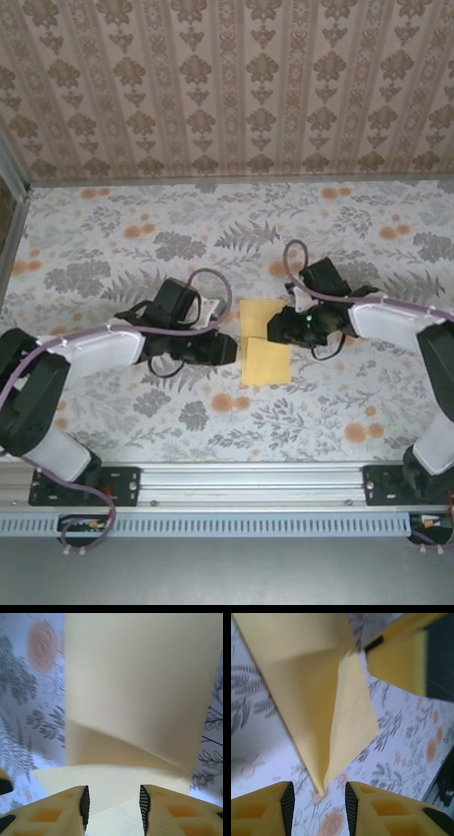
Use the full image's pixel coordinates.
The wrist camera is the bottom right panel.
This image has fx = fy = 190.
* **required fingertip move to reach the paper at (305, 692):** Left: 1.0 cm, up: 3.0 cm, forward: 6.5 cm.
